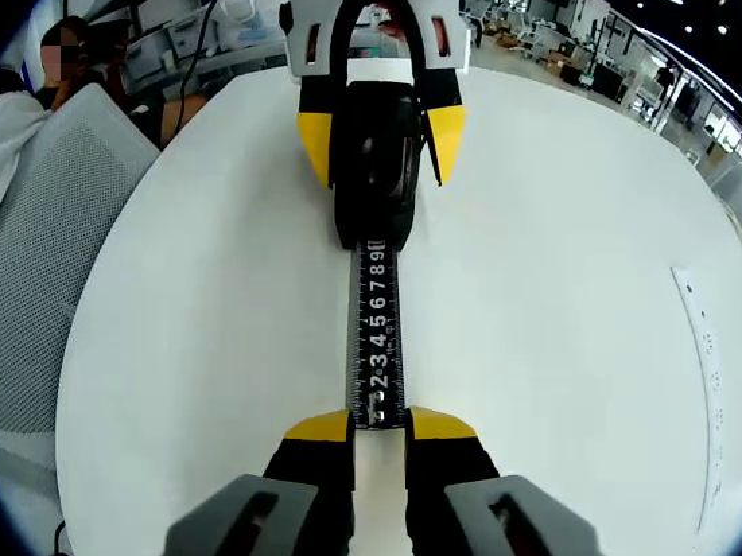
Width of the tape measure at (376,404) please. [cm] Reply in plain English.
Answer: Looks like 2.3 centimeters.
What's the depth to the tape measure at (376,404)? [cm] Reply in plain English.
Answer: 11.4 centimeters from the camera.
